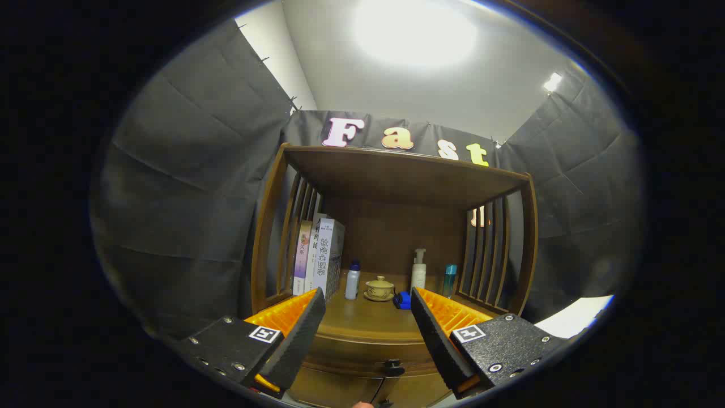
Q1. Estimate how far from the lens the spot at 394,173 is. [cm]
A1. 40.2

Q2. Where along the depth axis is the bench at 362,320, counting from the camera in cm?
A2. 34.0

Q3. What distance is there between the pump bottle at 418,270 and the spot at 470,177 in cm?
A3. 34.2

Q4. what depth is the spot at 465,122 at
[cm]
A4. 154.8

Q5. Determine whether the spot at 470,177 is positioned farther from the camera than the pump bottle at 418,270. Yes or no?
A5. no

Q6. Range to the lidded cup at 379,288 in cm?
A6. 47.3

